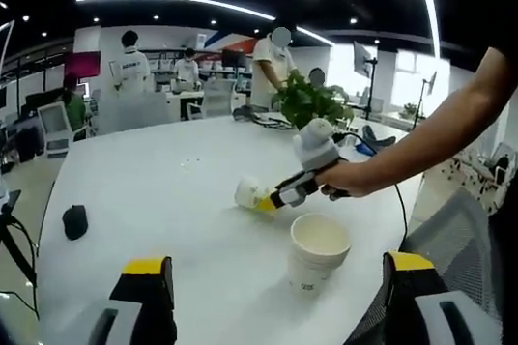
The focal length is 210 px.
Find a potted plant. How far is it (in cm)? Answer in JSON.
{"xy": [302, 101], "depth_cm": 85.2}
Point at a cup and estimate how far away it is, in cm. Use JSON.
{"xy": [322, 244], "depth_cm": 22.8}
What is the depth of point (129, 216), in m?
0.335
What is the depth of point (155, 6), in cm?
291.9
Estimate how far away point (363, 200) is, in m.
0.499
